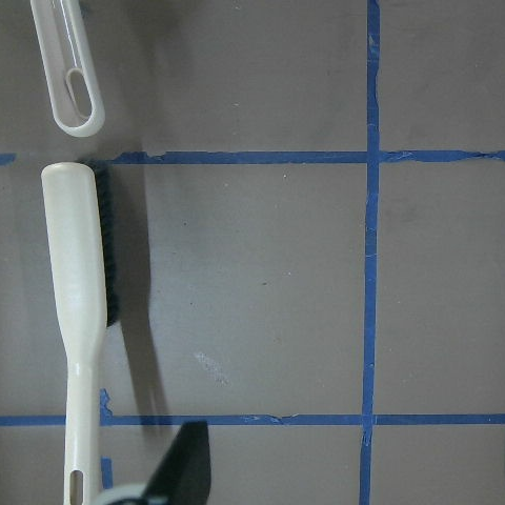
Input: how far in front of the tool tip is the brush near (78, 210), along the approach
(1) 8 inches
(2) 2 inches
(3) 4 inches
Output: 1
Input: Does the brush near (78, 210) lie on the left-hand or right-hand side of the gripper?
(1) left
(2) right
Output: 1
